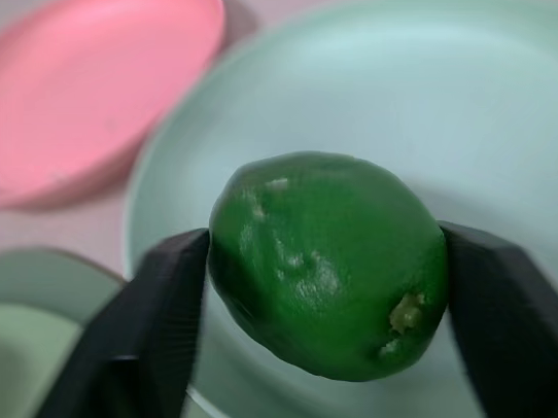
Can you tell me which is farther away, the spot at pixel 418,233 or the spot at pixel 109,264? The spot at pixel 109,264 is further.
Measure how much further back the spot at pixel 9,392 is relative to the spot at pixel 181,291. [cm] That's about 7.2 centimeters.
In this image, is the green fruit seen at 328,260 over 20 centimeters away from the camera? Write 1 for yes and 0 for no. 0
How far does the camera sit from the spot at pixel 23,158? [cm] Estimated at 23.4 centimeters.
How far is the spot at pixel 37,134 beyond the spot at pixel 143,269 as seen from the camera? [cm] That's about 16.6 centimeters.
